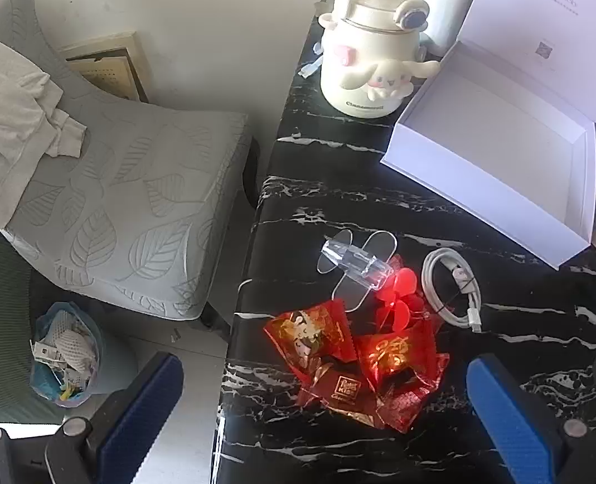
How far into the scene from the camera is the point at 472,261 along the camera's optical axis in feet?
0.914

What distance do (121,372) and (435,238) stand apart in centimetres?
94.8

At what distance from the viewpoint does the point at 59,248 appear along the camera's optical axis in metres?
0.573

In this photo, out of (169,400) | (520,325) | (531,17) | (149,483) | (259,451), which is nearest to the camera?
(169,400)

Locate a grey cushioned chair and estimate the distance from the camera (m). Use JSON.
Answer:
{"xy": [115, 205], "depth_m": 0.625}

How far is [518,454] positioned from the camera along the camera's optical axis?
0.204 feet

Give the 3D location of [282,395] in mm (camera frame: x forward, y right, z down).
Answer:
(240, -13, 115)

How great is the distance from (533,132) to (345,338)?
1.147 ft

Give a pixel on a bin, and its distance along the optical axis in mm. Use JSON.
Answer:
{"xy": [65, 356], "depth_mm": 679}

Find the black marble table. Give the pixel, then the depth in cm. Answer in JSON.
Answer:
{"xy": [561, 305], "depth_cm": 25.5}

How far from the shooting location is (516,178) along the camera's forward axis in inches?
12.28

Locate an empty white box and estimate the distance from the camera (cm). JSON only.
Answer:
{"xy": [500, 155], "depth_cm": 32.4}

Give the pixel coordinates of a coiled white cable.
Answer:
(452, 289)

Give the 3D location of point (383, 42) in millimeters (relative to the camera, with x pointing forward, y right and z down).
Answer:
(249, 69, -170)

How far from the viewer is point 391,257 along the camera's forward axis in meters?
0.277

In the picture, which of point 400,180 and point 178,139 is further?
point 178,139

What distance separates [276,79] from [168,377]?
2.536 ft

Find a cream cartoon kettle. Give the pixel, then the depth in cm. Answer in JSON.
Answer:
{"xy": [377, 54], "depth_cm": 25.8}

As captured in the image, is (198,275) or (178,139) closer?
(198,275)

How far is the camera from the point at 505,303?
0.856 ft

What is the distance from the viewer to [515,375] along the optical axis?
233 millimetres

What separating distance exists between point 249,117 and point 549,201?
630 mm

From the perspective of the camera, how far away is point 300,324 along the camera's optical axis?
236 mm
